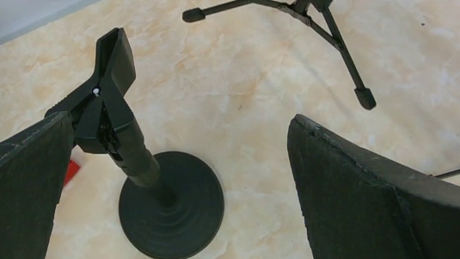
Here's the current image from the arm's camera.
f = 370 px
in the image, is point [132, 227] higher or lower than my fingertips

Lower.

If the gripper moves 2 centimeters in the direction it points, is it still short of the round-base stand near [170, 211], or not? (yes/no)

Yes.

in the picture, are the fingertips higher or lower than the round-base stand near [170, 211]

Higher.

